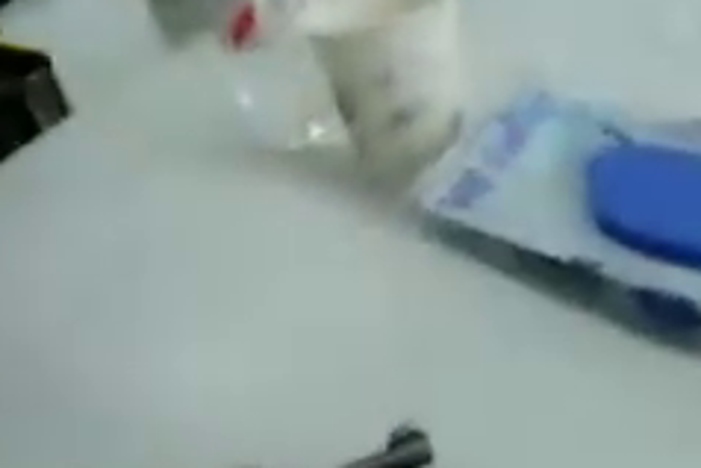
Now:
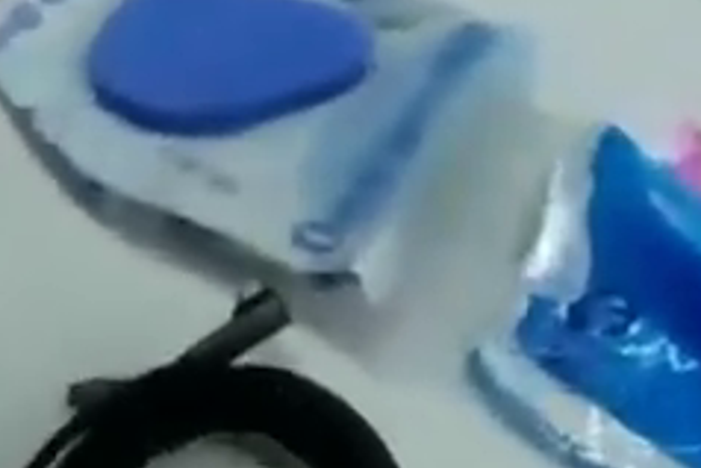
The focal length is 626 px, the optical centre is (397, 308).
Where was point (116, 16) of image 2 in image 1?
[593, 180]
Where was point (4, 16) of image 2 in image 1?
[454, 178]
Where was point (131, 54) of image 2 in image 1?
[655, 211]
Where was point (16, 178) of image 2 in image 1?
[569, 329]
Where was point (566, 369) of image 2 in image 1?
out of view
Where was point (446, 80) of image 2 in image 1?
out of view
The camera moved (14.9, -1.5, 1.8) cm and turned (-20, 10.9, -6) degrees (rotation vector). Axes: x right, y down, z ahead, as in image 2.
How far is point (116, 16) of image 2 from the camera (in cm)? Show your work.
Same point in image 1: (593, 180)
Lens distortion: too large to triangulate
Estimated depth ≈ 20.0 cm
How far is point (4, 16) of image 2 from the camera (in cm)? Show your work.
Same point in image 1: (454, 178)
Lens distortion: too large to triangulate
Estimated depth ≈ 20.0 cm
